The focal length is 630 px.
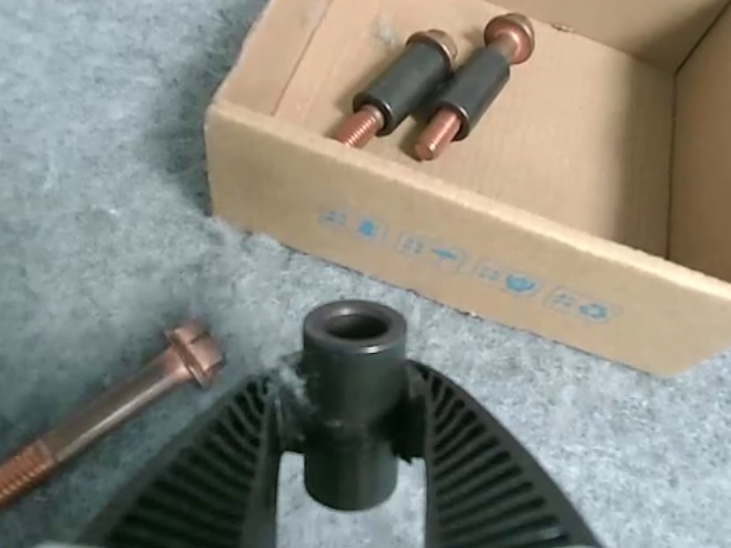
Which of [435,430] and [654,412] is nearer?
[435,430]

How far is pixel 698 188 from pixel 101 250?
196 mm

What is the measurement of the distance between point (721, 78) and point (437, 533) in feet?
0.707

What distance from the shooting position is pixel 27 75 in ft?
0.678

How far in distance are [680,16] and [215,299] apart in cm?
21.4

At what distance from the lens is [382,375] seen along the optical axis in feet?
0.353

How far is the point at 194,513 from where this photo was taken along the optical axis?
0.282ft

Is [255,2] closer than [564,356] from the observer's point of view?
No

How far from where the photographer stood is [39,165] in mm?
193

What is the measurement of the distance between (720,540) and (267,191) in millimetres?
160

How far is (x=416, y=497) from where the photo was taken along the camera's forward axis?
0.168 m

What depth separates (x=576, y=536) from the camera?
82mm

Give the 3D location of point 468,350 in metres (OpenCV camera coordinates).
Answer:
(0.031, 0.023, 0.190)

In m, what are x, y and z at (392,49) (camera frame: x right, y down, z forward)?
(0.011, -0.087, 0.243)

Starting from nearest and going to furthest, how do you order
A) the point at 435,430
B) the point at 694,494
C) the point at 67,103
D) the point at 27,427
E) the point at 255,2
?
1. the point at 435,430
2. the point at 27,427
3. the point at 694,494
4. the point at 67,103
5. the point at 255,2

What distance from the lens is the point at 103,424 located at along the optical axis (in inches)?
6.20

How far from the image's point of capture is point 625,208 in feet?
0.746

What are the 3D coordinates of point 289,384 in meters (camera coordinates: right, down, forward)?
(-0.013, 0.019, 0.112)

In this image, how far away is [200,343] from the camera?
0.164 metres

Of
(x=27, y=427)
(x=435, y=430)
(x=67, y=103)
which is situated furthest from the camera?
(x=67, y=103)

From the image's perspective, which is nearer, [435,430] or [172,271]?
[435,430]

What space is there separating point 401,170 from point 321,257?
2.00 inches

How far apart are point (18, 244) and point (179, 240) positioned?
43mm
